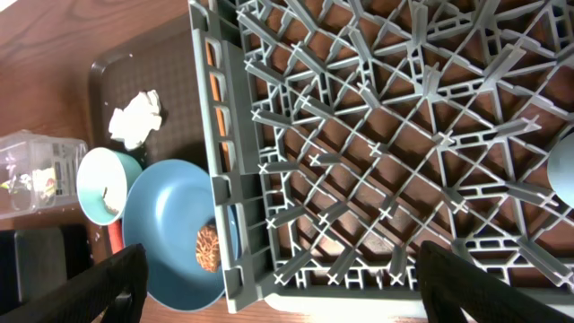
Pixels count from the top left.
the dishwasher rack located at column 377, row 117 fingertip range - 26.2cm
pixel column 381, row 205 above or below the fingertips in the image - above
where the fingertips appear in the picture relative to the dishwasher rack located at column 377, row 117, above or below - below
